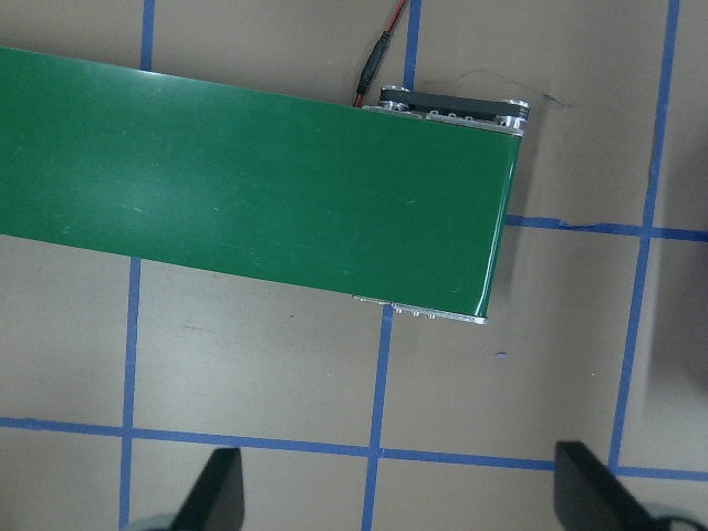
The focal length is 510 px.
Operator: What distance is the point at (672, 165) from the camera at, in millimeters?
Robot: 485
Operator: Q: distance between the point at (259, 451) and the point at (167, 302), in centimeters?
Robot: 17.4
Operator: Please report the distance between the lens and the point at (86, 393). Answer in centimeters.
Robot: 50.3
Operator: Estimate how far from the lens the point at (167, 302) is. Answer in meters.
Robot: 0.495
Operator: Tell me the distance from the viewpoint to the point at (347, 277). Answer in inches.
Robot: 16.6
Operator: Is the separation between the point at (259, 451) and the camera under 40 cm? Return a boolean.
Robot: false
